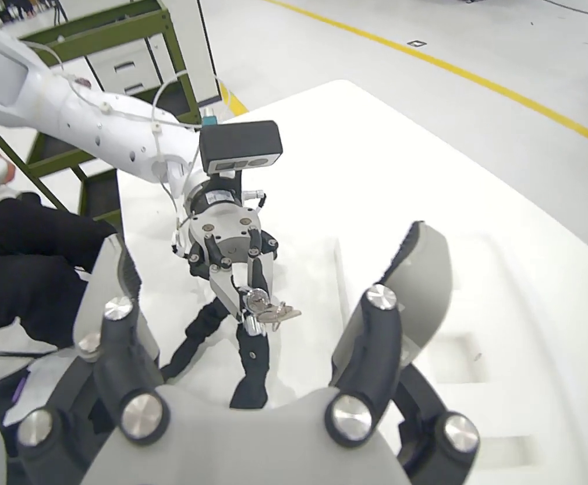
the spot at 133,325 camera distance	7.9 centimetres
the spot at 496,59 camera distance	198.0 centimetres
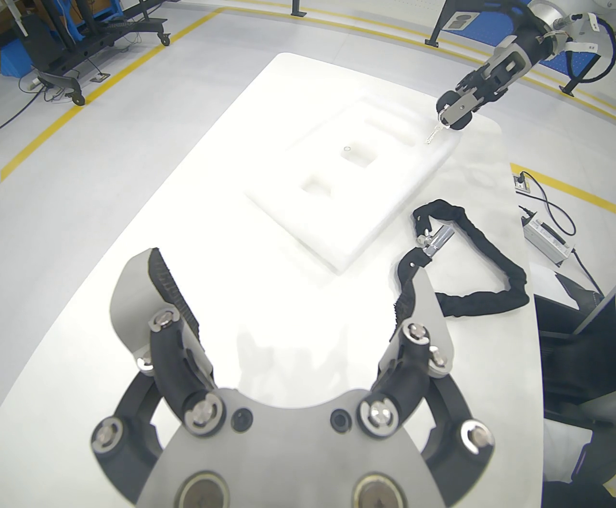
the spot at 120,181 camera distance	113.2 centimetres
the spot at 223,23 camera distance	210.6 centimetres
